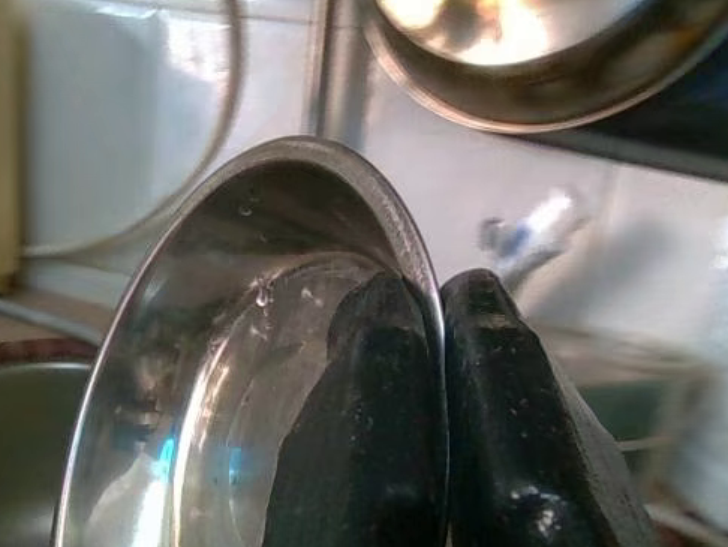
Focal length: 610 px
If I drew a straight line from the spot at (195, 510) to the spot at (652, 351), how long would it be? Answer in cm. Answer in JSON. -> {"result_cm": 34.1}
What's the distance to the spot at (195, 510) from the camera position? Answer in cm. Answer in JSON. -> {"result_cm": 18.5}
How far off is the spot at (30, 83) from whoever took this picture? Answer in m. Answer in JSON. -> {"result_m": 0.546}
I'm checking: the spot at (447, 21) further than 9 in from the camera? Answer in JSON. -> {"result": true}
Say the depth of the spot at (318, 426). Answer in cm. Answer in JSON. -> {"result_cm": 6.6}
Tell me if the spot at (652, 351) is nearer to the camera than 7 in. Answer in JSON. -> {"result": false}
